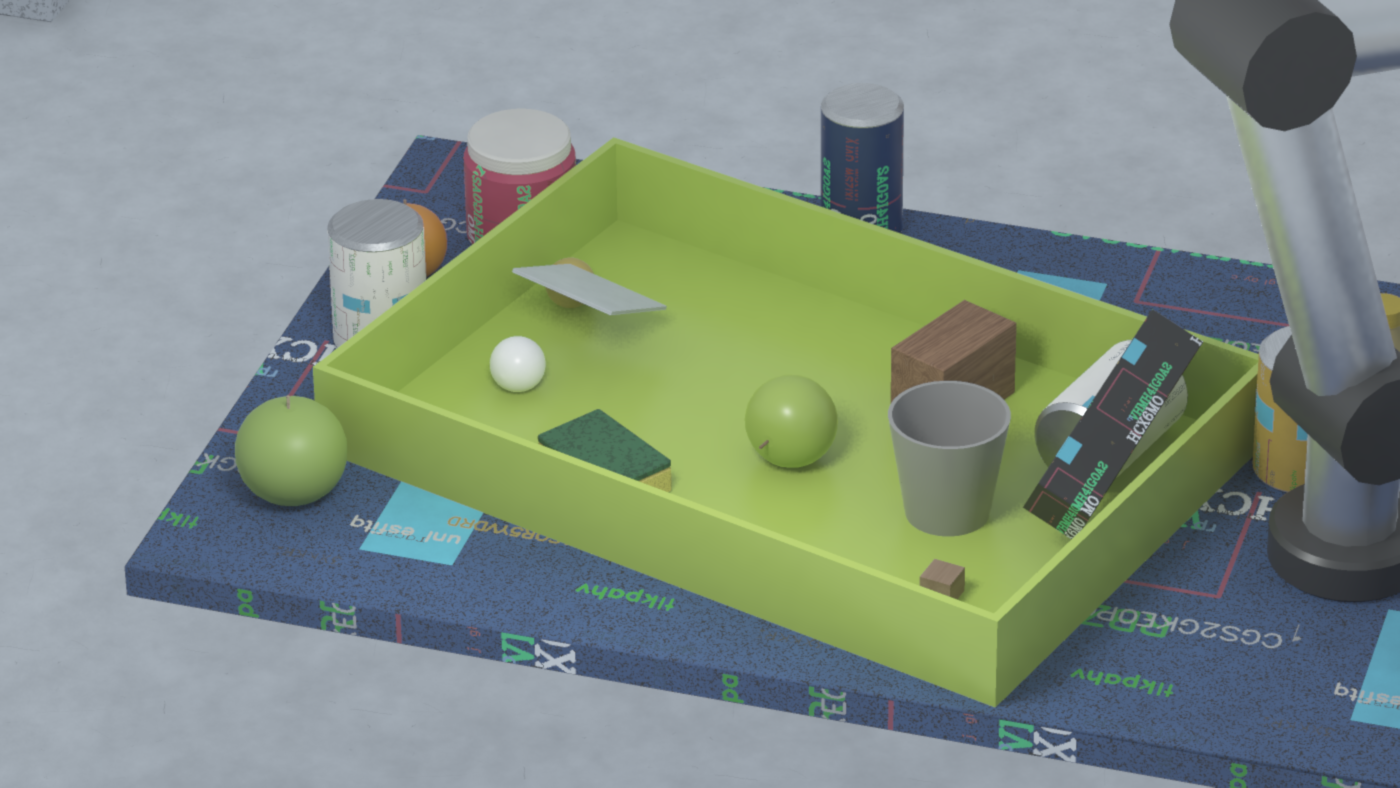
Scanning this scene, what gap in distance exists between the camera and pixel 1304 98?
12.156 feet

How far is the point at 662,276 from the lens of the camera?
14.260 ft

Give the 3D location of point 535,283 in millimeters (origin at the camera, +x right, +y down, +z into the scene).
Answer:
(-131, -88, 4339)

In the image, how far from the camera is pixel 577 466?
157.41 inches

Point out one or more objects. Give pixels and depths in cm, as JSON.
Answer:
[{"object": "can", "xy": [863, 154], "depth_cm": 432.6}, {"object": "block", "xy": [958, 351], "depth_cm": 413.1}]

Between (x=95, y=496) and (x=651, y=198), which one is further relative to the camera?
(x=95, y=496)

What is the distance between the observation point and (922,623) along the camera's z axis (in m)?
3.873

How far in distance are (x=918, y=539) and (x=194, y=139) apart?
232.0cm

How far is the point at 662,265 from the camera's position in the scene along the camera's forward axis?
4.360m

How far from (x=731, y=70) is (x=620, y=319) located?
6.744 ft

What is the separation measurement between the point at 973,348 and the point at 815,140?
207.3 cm

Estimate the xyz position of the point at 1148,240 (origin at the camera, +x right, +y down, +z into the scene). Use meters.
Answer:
(0.493, -0.169, 6.005)

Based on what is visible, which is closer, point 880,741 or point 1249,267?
point 1249,267

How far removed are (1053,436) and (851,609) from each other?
261 mm

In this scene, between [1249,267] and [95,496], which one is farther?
[95,496]

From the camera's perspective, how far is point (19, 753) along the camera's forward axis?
525.1 cm

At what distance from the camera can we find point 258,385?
13.866 feet

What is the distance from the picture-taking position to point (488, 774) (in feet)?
17.113
